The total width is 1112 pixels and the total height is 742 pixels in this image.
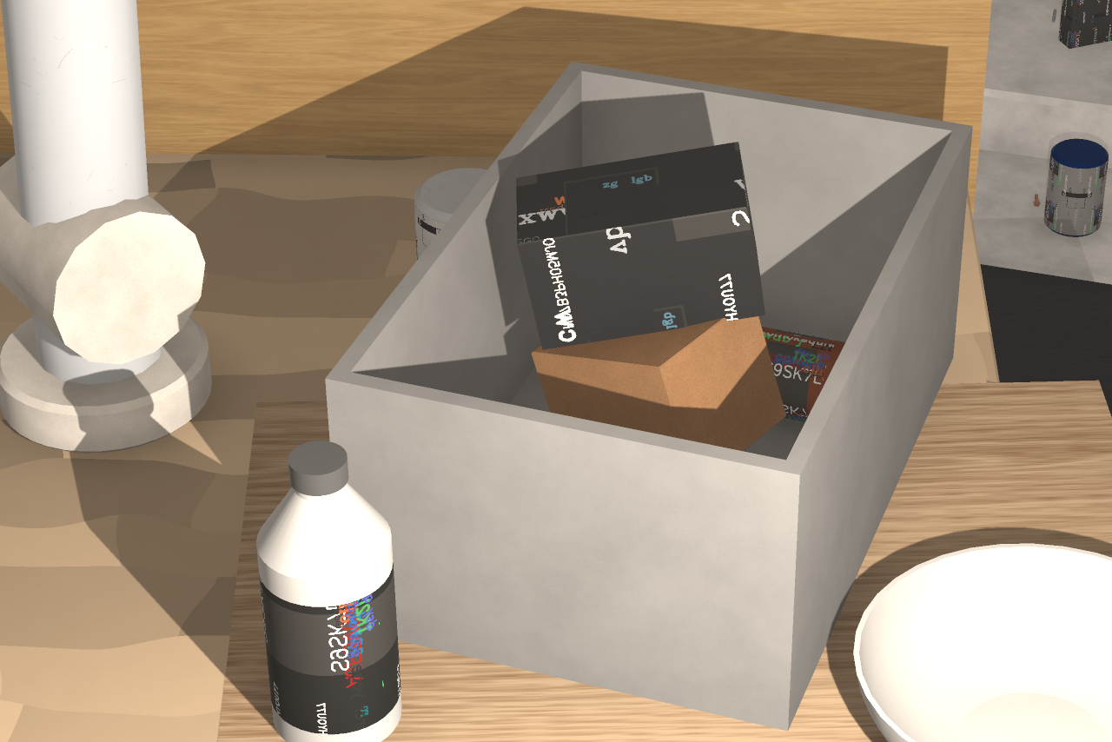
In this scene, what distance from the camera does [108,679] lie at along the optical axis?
1.477 m

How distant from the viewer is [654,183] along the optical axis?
1529 millimetres

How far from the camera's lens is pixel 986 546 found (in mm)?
1466

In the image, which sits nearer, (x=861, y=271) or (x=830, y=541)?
(x=830, y=541)

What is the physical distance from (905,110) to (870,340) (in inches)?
19.91

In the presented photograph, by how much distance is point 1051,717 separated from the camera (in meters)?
1.434

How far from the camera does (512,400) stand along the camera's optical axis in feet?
5.543

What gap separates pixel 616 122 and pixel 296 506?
1.479ft

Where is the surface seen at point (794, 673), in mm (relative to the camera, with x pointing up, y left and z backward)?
(-161, -126, -1421)

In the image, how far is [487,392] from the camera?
1642 mm

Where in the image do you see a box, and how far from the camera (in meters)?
(638,246), 1.511 meters

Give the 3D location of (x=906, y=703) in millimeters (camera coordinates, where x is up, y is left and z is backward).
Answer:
(-177, -187, -1427)

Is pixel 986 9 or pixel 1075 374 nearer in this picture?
pixel 986 9

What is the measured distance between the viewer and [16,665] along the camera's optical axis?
1488 millimetres

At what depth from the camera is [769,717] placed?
143.3 centimetres

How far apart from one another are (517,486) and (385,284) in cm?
43.0

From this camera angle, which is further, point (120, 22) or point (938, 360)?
point (938, 360)

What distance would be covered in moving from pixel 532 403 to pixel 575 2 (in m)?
0.342
